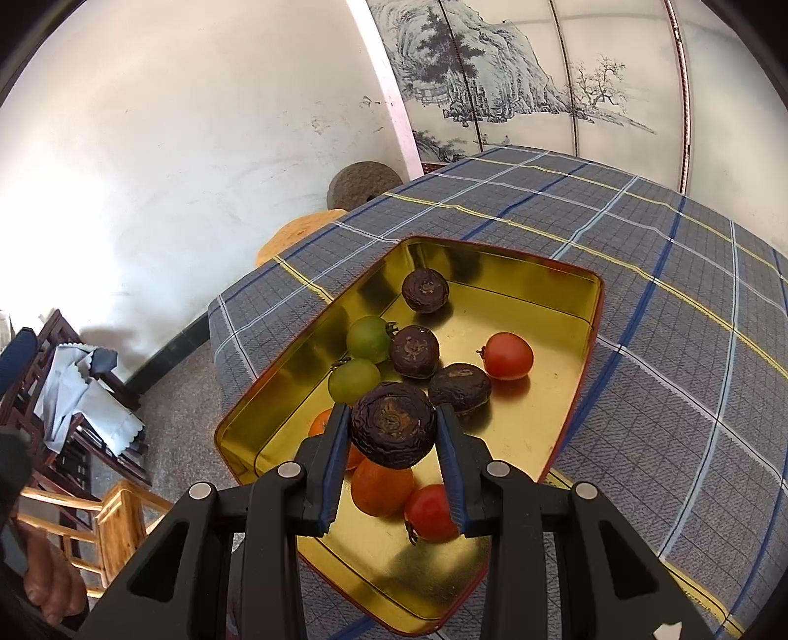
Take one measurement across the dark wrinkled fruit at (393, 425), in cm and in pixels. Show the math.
Actual span ≈ 3.3 cm
Opposite edges: (393, 382), (393, 468)
Apparent span = 468 - 382 = 86 px
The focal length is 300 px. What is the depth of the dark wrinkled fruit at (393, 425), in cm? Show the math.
Depth = focal length * actual span / apparent span = 300 * 3.3 / 86 = 11.5 cm
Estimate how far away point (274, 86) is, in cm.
103.7
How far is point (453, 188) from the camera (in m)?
0.448
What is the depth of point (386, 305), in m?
0.272
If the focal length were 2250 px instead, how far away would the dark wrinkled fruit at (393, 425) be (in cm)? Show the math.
Depth = focal length * actual span / apparent span = 2250 * 3.3 / 86 = 86.3 cm
